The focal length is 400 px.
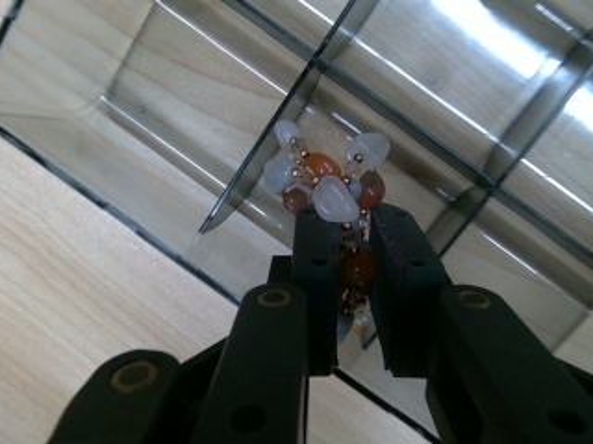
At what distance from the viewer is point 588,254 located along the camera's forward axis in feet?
0.406

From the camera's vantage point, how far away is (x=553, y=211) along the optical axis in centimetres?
12.5

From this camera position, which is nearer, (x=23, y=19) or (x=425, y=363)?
(x=425, y=363)

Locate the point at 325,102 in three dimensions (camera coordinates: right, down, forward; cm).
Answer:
(1.0, -3.9, 13.1)

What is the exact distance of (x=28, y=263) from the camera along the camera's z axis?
161 mm

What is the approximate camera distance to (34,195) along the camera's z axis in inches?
6.11

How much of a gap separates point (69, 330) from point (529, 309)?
0.564 ft

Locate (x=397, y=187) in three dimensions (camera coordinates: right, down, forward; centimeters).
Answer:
(3.4, -1.1, 13.2)

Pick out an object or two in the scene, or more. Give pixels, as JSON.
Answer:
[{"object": "clear divided box", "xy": [93, 130]}, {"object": "beaded bracelet", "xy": [325, 182]}]

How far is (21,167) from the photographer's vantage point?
15.4 cm

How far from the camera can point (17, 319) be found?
166mm

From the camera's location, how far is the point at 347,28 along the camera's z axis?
0.123 metres

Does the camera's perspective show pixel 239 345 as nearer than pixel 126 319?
Yes

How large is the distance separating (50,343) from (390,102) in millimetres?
159

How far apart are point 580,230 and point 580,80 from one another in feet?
0.164

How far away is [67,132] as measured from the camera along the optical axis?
0.481ft

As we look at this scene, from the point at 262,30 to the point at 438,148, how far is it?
6.8 cm

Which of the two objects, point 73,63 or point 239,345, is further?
point 73,63
